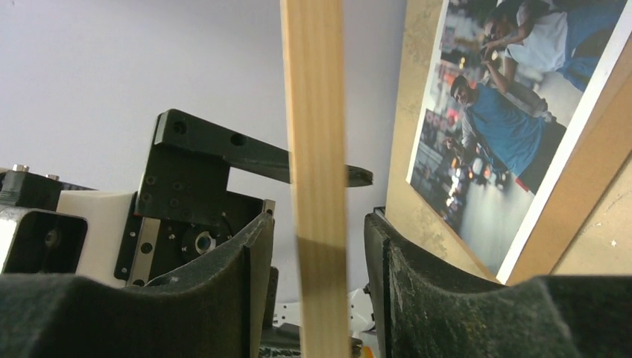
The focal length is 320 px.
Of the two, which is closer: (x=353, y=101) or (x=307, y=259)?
(x=307, y=259)

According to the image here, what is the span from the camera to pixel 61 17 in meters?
0.556

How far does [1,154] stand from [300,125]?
78.4cm

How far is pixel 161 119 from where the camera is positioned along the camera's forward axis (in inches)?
7.19

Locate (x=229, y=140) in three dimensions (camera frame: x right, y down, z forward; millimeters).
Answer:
(-54, -26, 190)

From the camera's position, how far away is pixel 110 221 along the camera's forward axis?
17.5 cm

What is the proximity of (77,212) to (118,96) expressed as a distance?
564 millimetres

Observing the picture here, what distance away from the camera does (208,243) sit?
21.1 cm

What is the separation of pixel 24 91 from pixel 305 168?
0.726 meters

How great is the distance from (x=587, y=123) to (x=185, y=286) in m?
0.408

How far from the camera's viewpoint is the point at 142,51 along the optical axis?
604mm

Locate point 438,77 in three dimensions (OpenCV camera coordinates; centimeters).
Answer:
(20.3, -18.7, 56.0)

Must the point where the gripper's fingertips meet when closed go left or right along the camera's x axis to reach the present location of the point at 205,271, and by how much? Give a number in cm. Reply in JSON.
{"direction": "left", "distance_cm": 2.7}

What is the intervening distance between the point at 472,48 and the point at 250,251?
500 mm

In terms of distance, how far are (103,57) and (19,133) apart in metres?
0.220

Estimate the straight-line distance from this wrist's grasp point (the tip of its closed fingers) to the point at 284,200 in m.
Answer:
0.657

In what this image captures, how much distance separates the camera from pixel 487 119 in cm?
46.0

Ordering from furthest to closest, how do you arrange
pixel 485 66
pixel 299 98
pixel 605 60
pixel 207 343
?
1. pixel 485 66
2. pixel 605 60
3. pixel 299 98
4. pixel 207 343

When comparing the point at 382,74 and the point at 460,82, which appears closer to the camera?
the point at 460,82

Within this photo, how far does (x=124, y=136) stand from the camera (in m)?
0.654

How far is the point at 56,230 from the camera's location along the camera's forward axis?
0.152 meters

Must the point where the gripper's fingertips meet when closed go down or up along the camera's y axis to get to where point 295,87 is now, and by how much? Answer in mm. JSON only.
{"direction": "up", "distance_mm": 50}

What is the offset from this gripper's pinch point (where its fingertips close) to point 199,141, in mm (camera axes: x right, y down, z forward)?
(-68, -40, 34)

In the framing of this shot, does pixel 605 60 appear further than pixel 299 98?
Yes

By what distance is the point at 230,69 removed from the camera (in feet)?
2.144

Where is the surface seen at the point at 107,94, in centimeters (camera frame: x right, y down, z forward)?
(-41.4, -17.4, 61.8)

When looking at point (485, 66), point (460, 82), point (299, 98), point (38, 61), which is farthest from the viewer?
point (38, 61)
